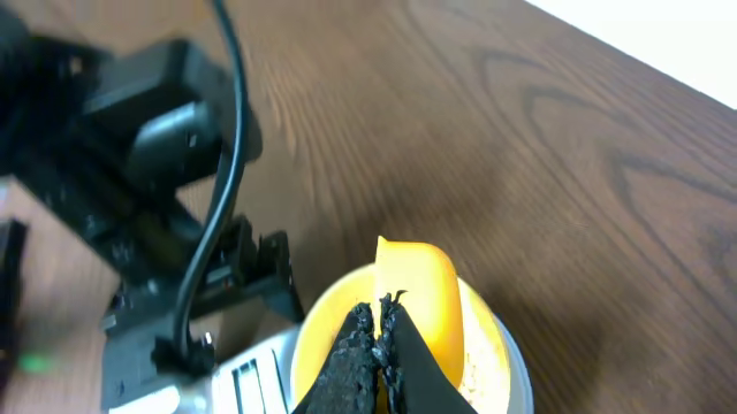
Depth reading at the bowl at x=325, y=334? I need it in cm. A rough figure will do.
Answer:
23 cm
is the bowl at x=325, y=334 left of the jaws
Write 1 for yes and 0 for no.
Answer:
1
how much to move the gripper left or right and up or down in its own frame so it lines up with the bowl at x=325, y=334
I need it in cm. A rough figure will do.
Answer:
3 cm to the left / 10 cm down
